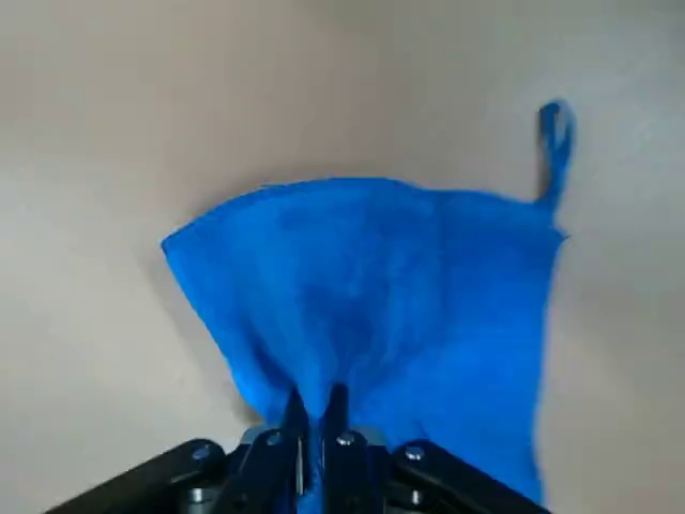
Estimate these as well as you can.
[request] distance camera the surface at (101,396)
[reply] approx. 7.2 inches
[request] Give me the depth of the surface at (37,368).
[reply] approx. 7.2 inches
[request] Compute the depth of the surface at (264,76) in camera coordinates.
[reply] approx. 7.0 inches
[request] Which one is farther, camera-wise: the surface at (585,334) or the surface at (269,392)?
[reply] the surface at (585,334)
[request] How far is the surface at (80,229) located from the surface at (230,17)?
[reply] approx. 4.4 inches
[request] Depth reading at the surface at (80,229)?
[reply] approx. 7.1 inches
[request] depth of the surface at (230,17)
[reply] approx. 7.0 inches
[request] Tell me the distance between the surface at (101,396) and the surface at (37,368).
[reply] approx. 1.2 inches
